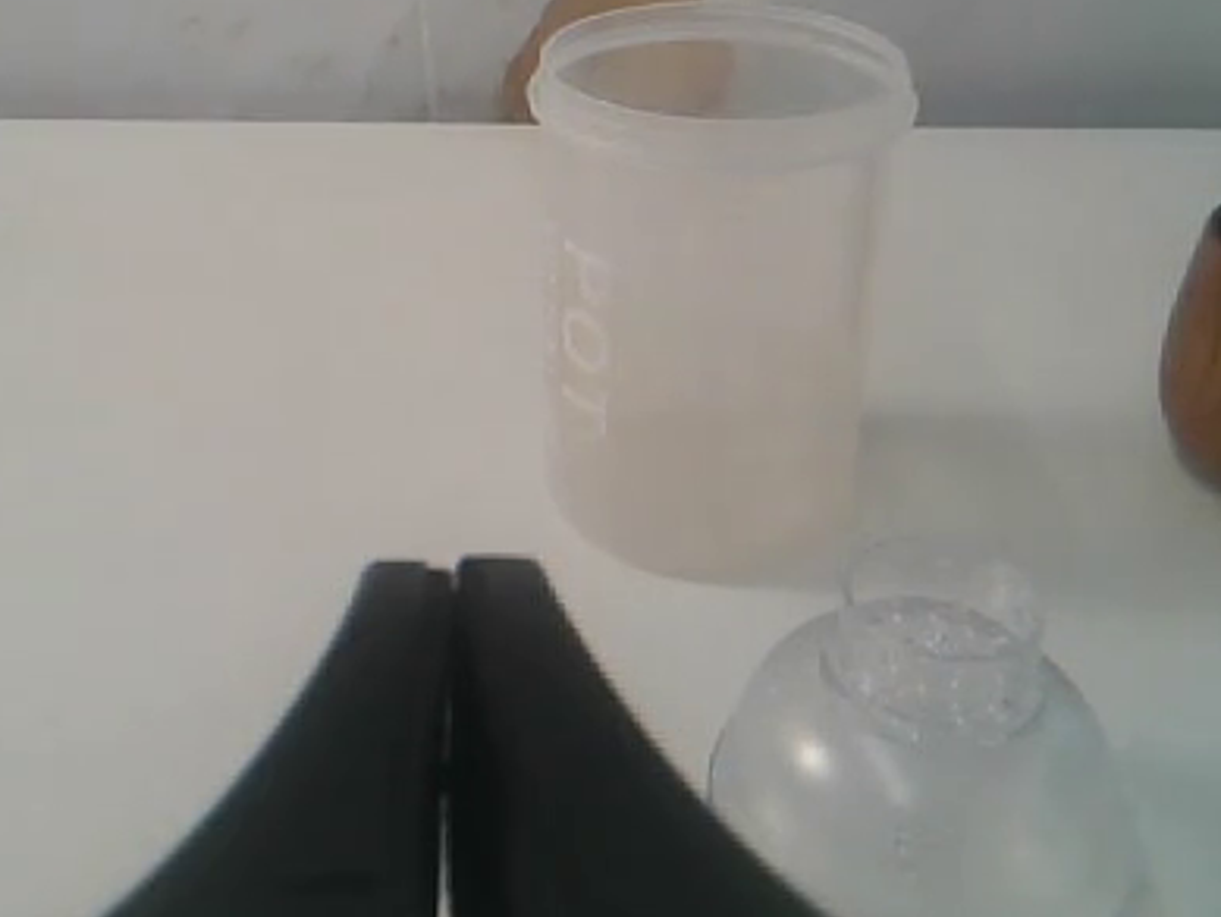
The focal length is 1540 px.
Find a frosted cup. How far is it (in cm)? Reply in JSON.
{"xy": [720, 328], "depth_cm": 39.3}
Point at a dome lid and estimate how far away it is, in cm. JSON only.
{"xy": [933, 780], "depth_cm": 30.1}
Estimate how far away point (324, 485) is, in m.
0.478
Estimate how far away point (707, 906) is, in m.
0.071
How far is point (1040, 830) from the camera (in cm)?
30.3
